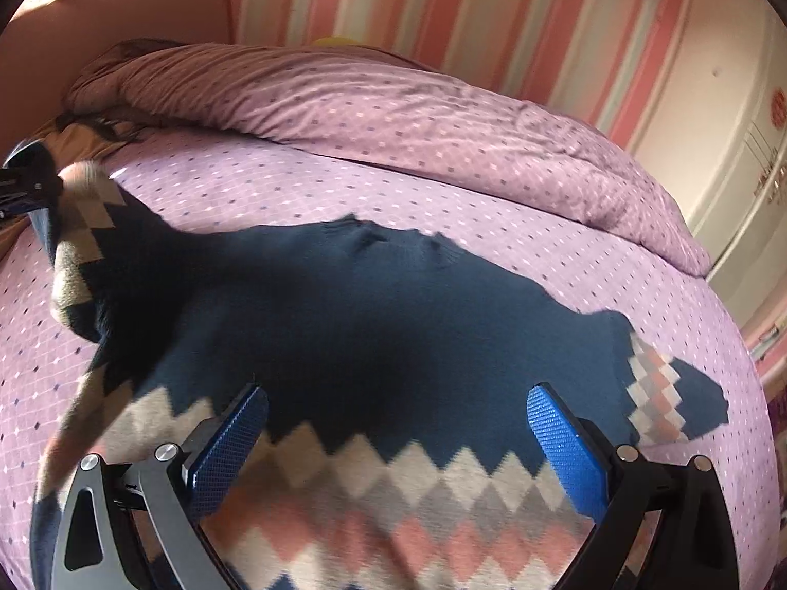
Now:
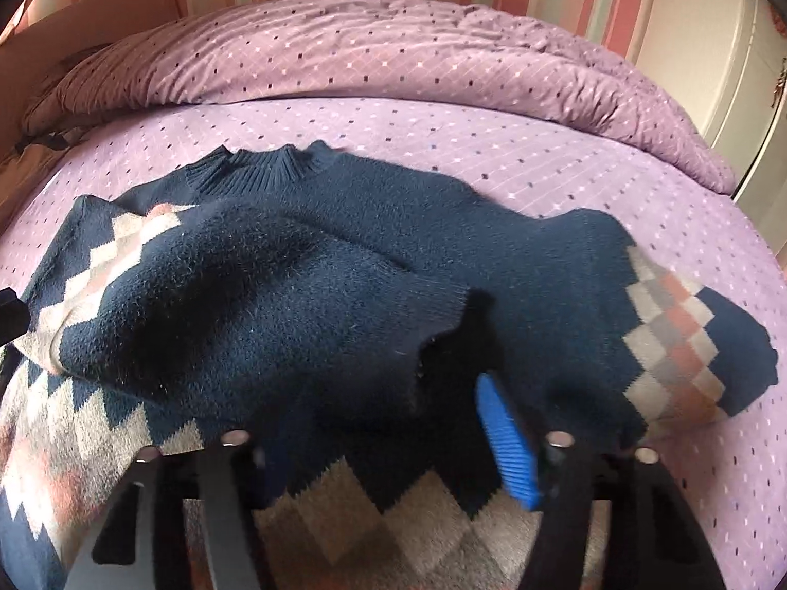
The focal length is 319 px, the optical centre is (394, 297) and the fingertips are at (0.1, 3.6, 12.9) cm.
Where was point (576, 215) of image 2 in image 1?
[604, 314]
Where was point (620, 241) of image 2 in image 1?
[626, 330]
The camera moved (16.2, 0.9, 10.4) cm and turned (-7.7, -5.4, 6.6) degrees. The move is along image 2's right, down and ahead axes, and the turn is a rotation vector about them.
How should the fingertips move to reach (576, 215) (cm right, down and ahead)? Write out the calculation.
Same point in image 1: (604, 314)
Lens distortion: too large to triangulate
Depth ≈ 22.7 cm
Right of the camera ≈ 15.2 cm
Down from the camera ≈ -6.8 cm
Offset = (right, down, depth) - fingertips = (15.2, -6.8, 22.7) - (0.1, 3.6, 12.9) = (15.1, -10.4, 9.8) cm
Would closing now pinch that exact spot? no
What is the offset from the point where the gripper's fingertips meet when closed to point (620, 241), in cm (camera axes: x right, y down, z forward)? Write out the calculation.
Same point in image 1: (626, 330)
Lens distortion: too large to triangulate
Depth ≈ 21.6 cm
Right of the camera ≈ 19.1 cm
Down from the camera ≈ -4.8 cm
Offset = (right, down, depth) - fingertips = (19.1, -4.8, 21.6) - (0.1, 3.6, 12.9) = (19.0, -8.4, 8.7) cm
Would closing now pinch that exact spot? no
